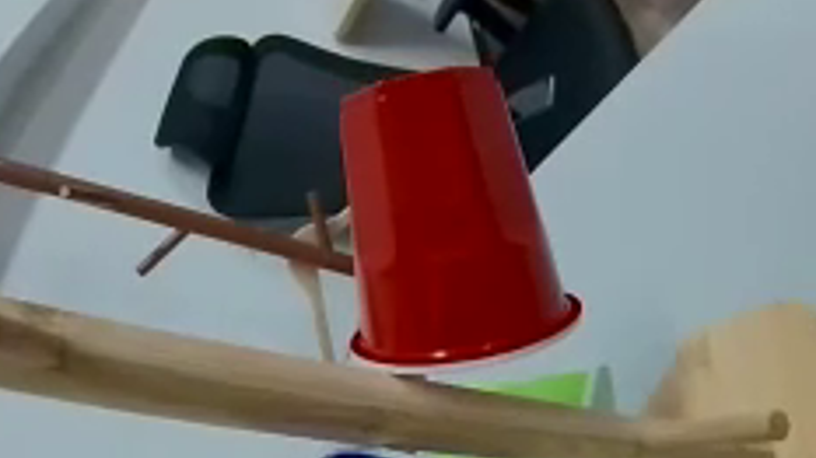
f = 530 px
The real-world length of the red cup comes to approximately 75 mm.
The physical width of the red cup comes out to 48 mm.
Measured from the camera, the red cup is 130 mm away.
